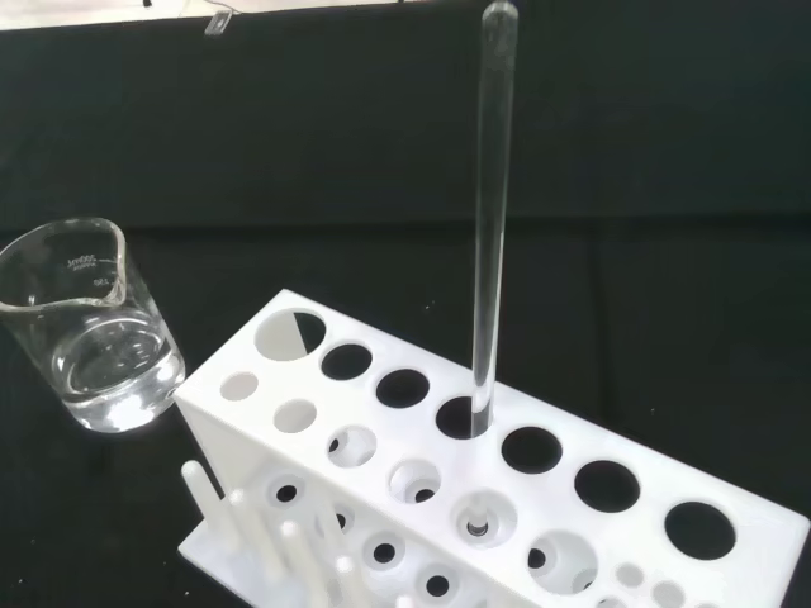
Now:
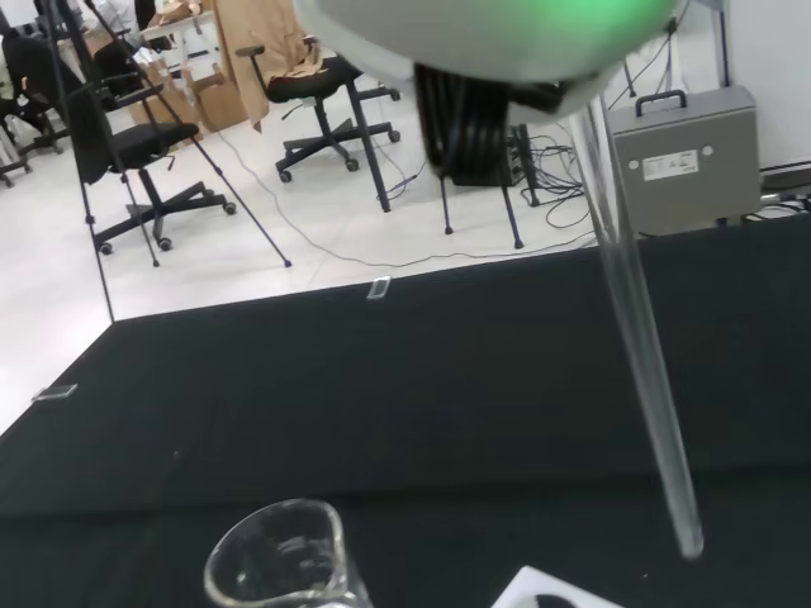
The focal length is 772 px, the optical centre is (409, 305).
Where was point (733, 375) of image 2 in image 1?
[545, 137]
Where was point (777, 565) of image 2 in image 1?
[540, 303]
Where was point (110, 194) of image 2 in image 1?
out of view
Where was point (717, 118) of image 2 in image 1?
out of view
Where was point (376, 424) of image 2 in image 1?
[198, 164]
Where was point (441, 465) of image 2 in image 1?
[258, 206]
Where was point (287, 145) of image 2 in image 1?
out of view
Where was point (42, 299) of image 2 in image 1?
out of view
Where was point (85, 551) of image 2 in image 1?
out of view
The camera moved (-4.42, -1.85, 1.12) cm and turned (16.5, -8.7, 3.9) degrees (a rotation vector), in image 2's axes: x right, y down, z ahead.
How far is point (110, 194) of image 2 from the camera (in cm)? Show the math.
Same point in image 1: out of view, so can't triangulate
Depth ~ 468.7 cm
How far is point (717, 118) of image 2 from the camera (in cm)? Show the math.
Same point in image 1: out of view, so can't triangulate
Depth ~ 209.5 cm
